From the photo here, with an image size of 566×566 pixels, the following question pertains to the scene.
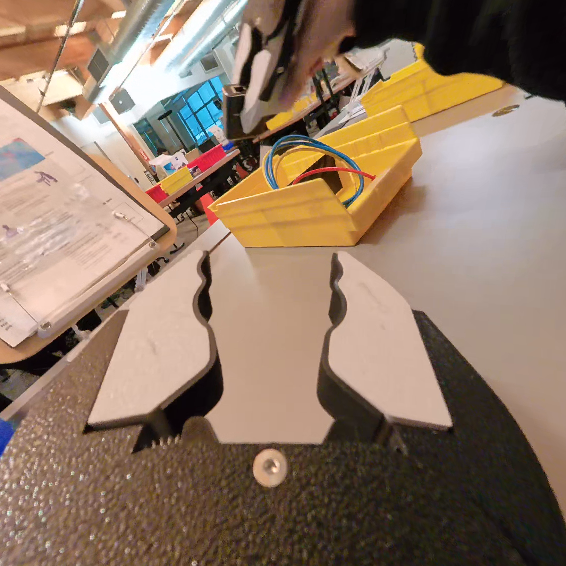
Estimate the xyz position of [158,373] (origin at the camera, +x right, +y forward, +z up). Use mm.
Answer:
(-31, 69, -22)

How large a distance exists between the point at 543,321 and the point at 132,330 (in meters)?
0.237

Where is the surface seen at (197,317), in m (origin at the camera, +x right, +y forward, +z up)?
(-0.027, 0.086, -0.010)

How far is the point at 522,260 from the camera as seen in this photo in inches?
9.10

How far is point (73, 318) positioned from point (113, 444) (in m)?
0.451

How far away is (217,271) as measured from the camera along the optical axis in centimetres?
52.9

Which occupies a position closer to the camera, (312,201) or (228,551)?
(228,551)

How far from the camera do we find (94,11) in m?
3.785

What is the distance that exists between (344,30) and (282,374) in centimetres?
33.5

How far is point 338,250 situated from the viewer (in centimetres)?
37.8

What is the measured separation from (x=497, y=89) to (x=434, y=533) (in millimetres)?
808

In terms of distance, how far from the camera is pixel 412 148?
1.322ft

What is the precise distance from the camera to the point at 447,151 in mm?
456

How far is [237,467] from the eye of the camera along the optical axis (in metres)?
0.050

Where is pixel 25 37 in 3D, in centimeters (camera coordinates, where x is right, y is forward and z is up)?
(-380.3, 387.2, 361.6)

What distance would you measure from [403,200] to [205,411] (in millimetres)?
408

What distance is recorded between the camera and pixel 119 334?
0.260 ft

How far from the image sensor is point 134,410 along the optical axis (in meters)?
0.061

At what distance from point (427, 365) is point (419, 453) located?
24 millimetres
